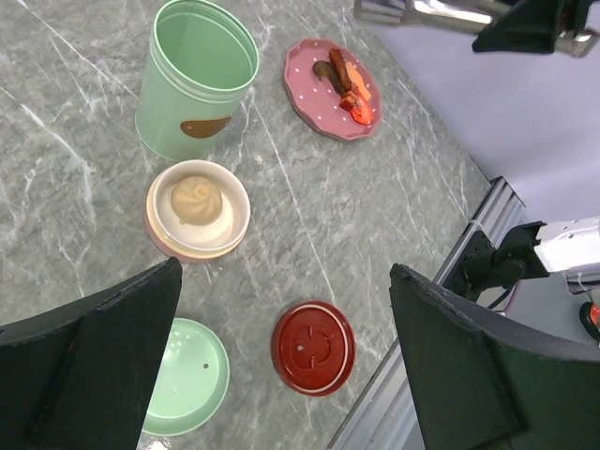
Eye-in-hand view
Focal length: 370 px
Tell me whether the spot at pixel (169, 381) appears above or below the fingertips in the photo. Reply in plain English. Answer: In the photo, the spot at pixel (169, 381) is below the fingertips.
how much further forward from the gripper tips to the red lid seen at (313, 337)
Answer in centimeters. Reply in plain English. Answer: Along the gripper's pointing direction, the red lid seen at (313, 337) lies ahead of the fingertips by 11.4 cm.
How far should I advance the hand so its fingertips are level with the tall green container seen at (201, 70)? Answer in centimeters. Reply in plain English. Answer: Projected onto the approach axis, the distance from the fingertips to the tall green container comes to 34.0 cm.
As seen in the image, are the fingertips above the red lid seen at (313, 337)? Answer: Yes.
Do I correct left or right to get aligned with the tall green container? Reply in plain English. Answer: Relative to the gripper, the tall green container is on the left.
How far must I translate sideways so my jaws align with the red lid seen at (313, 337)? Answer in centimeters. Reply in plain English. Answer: The left/right gap between the gripper fingers and the red lid seen at (313, 337) measures 2.4 cm to the right.
